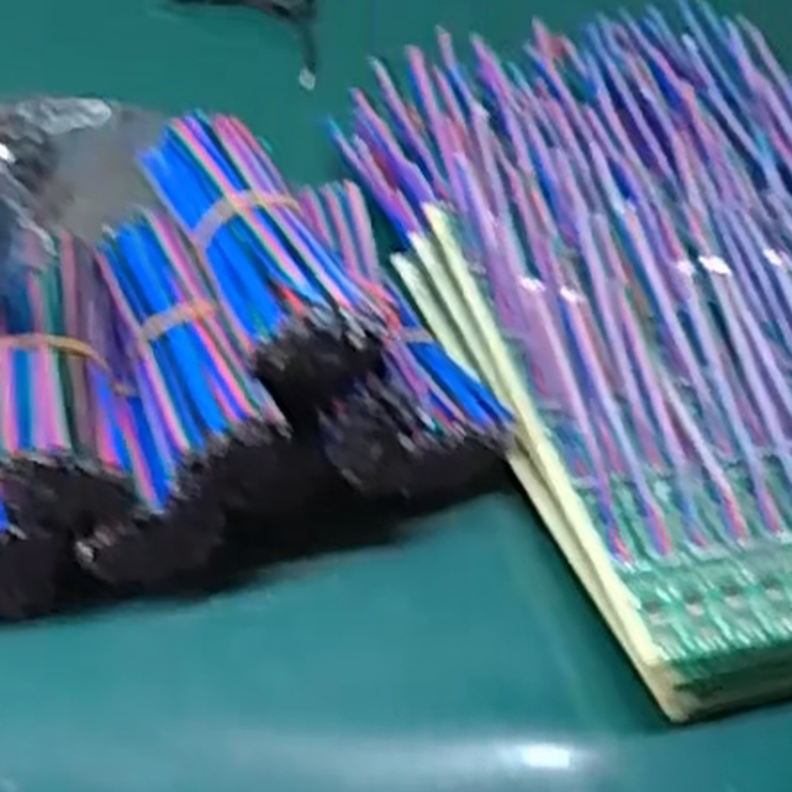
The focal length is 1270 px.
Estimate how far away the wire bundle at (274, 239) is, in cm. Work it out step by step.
Edge pixels: (194, 112), (366, 352)
True size ≈ 9.2 cm
Apparent size = √((366 − 194)² + (352 − 112)²) = 295 px
Depth = focal length × true size ÷ apparent size = 1270 × 9.2 ÷ 295 = 39.6 cm
